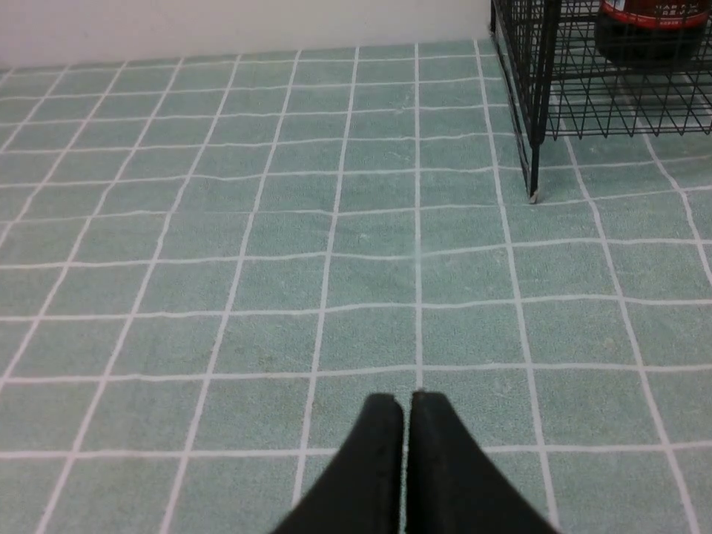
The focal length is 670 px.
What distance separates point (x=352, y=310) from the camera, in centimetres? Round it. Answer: roughly 30 cm
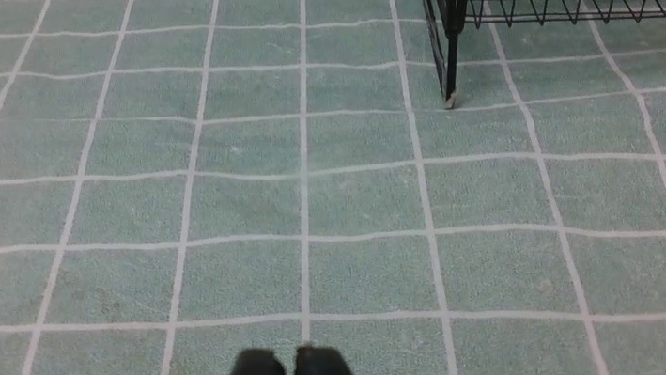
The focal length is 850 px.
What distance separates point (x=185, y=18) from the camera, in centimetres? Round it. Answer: roughly 42 cm
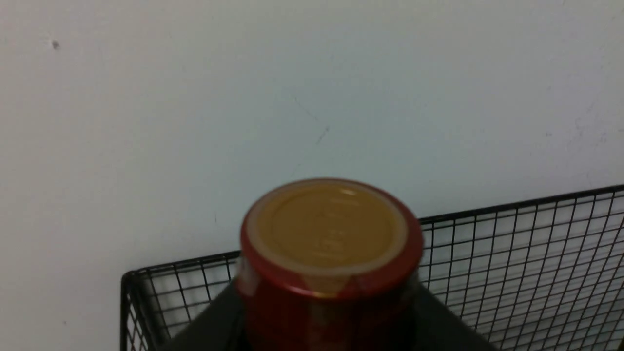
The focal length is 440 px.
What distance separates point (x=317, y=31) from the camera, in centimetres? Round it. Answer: roughly 18 cm
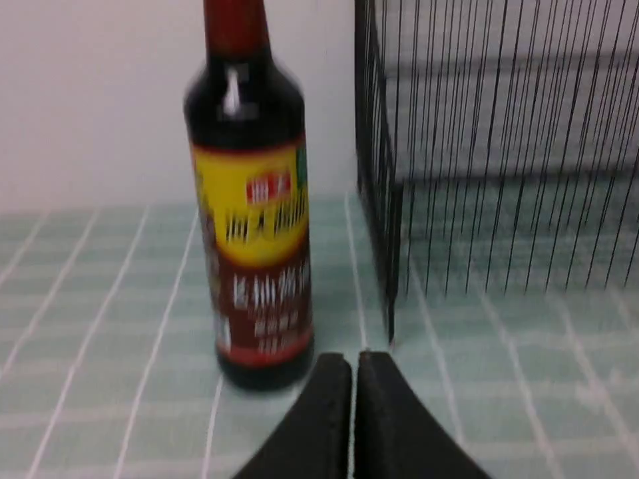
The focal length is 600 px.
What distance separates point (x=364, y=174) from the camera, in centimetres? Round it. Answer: roughly 50 cm
